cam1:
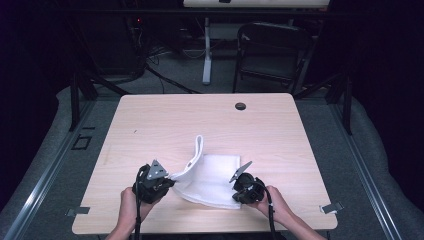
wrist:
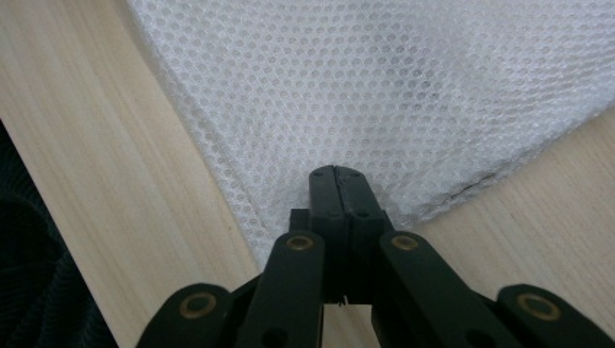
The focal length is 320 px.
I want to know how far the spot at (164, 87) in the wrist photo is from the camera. 12.7 cm
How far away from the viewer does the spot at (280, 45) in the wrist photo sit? 12.1 cm
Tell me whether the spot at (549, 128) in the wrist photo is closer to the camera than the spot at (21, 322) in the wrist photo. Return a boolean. true
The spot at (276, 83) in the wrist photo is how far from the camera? 12.0 cm
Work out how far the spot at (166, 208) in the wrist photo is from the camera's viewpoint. 12.3 cm
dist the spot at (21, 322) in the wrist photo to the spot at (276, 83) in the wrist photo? 16.8 cm
